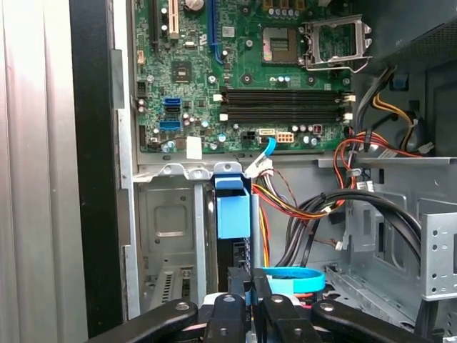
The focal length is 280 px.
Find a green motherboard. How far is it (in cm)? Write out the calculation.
Pixel: (221, 78)
Endpoints: (136, 76), (350, 76)
Span in the image = 350 - 136 = 214 px
Actual span ≈ 24.8 cm
Distance from the camera = focal length · actual span / span in the image = 280 · 24.8 / 214 = 32.4 cm
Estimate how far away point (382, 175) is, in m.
0.30
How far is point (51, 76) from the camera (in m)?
0.31
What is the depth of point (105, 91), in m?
0.15
